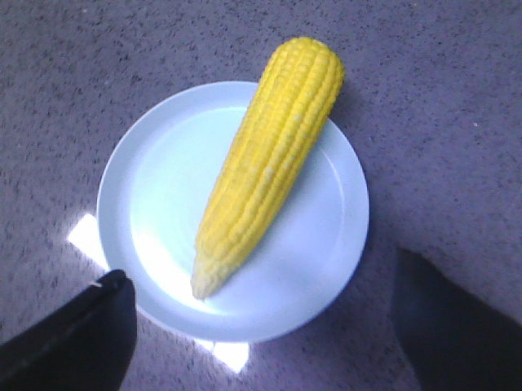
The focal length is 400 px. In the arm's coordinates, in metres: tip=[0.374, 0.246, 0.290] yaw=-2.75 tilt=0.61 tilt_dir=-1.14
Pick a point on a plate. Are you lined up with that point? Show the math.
Plate: at (161, 170)
Spot straight below the gripper: (275, 292)
Error right in the image ≈ -0.080 m
Error up in the image ≈ 0.088 m
Image right, in the arm's axes = (cos(yaw), sin(yaw)) = (cos(-2.75), sin(-2.75)) = (-0.924, -0.382)
Image up, in the arm's axes = (-sin(yaw), cos(yaw)) = (0.382, -0.924)
Move = error right × image right + error up × image up = -0.080 × (-0.924, -0.382) + 0.088 × (0.382, -0.924) = (0.108, -0.051) m
Target = tip + move = (0.374, 0.246) + (0.108, -0.051) = (0.482, 0.195) m
Length of the move = √(0.108² + (-0.051)²) = 0.119 m
Lined up (within 0.02 m)? 0.119 ≥ 0.02, so no
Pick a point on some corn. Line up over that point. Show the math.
Corn: at (289, 109)
Spot straight below the gripper: (275, 292)
Error right in the image ≈ 0.012 m
Error up in the image ≈ 0.105 m
Image right, in the arm's axes = (cos(yaw), sin(yaw)) = (cos(-2.75), sin(-2.75)) = (-0.924, -0.382)
Image up, in the arm's axes = (-sin(yaw), cos(yaw)) = (0.382, -0.924)
Move = error right × image right + error up × image up = 0.012 × (-0.924, -0.382) + 0.105 × (0.382, -0.924) = (0.029, -0.102) m
Target = tip + move = (0.374, 0.246) + (0.029, -0.102) = (0.403, 0.144) m
Length of the move = √(0.029² + (-0.102)²) = 0.106 m
Lined up before moving (within 0.02 m)? 0.106 ≥ 0.02, so no
